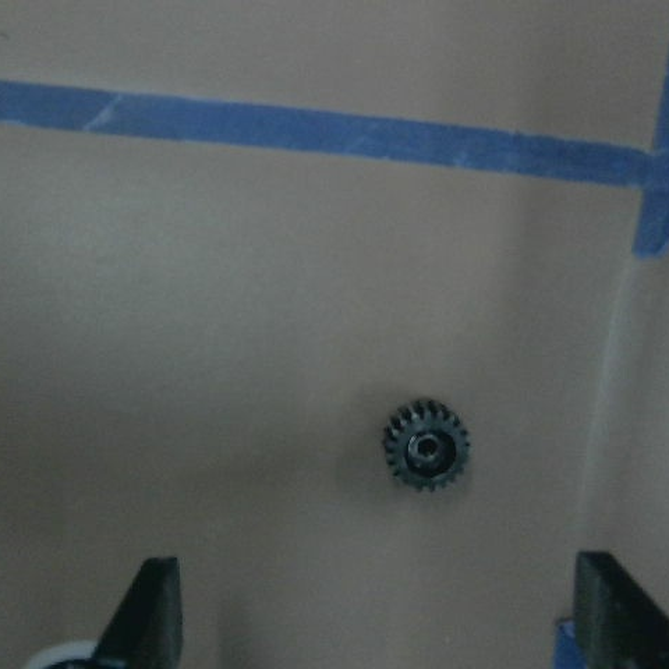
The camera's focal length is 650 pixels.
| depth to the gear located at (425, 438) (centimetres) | 16.8 |
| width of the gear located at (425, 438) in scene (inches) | 0.9 |
